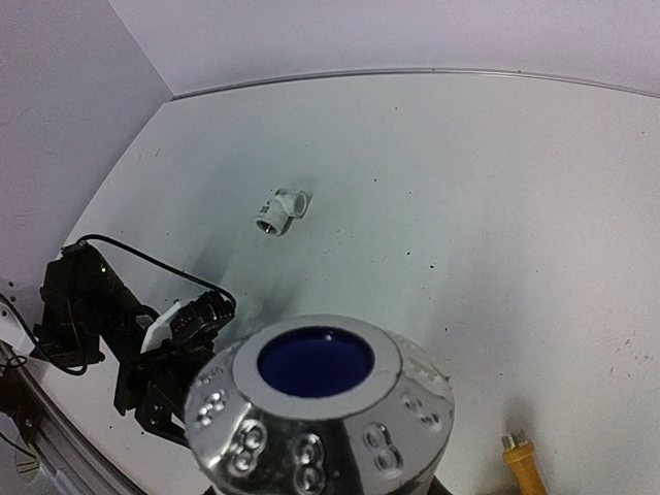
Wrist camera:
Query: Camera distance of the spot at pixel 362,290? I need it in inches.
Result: 14.4 in from the camera.
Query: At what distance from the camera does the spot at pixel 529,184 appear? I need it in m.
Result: It's 0.363 m away.
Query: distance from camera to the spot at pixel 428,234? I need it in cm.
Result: It's roughly 37.4 cm from the lens.
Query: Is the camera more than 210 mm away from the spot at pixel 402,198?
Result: Yes
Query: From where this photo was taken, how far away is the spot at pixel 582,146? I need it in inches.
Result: About 14.2 in from the camera.
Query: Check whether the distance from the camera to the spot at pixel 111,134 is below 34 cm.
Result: No
